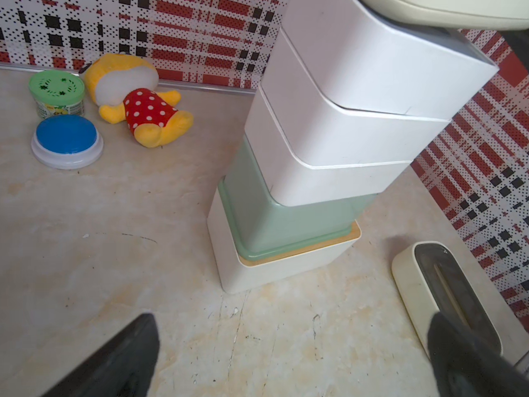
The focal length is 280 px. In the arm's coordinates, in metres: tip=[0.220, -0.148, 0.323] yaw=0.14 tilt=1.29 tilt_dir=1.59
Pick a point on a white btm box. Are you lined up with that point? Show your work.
White btm box: at (381, 64)
Where the gripper would land, going straight down: below the picture
Offset right in the picture ~ 0.052 m
Offset up in the picture ~ 0.154 m
Picture right, in the arm's axes = (cos(yaw), sin(yaw)) = (cos(0.14), sin(0.14)) = (0.990, 0.140)
Picture up, in the arm's axes = (-sin(yaw), cos(yaw)) = (-0.140, 0.990)
Move = offset right * picture right + offset up * picture up = 0.052 * (0.990, 0.140) + 0.154 * (-0.140, 0.990) = (0.030, 0.160) m
Goal = tip + move = (0.220, -0.148) + (0.030, 0.160) = (0.250, 0.012) m
Length of the move = sqrt(0.030**2 + 0.160**2) = 0.163 m
Lined up (within 0.02 m)? 0.163 >= 0.02, so no
